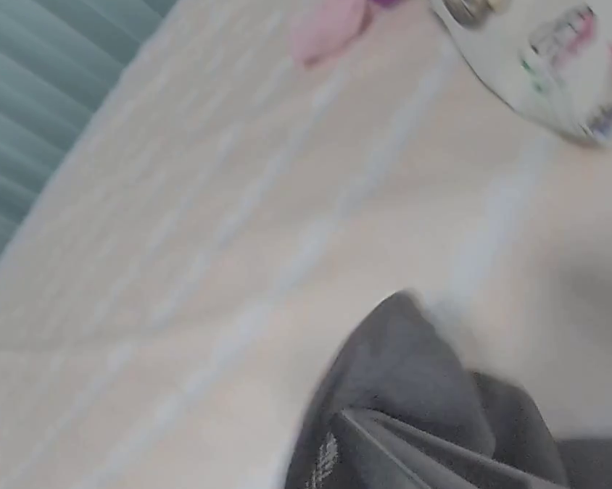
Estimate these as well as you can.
1. Tell me how far into the scene pixel (x=404, y=197) sits, measured from the camera.
(A) 0.304 meters (B) 0.082 meters (C) 0.126 meters (D) 0.196 meters
(D) 0.196 meters
2. Camera distance of pixel (x=303, y=282)?
(A) 0.054 meters (B) 0.208 meters (C) 0.106 meters
(B) 0.208 meters
3. Need to know if pixel (x=388, y=120) is further from the camera than pixel (x=380, y=251).
(A) Yes (B) No
(A) Yes
4. Pixel (x=10, y=354) or pixel (x=365, y=255): which one is nearer the camera?
(A) pixel (x=10, y=354) (B) pixel (x=365, y=255)
(B) pixel (x=365, y=255)
5. Need depth of pixel (x=238, y=120) from the camera.
(A) 0.229 meters (B) 0.330 meters (C) 0.685 meters (D) 0.475 meters
(B) 0.330 meters
6. Distance between pixel (x=380, y=251) and pixel (x=10, y=354) please
(A) 1.105 meters (B) 0.530 meters
(B) 0.530 meters
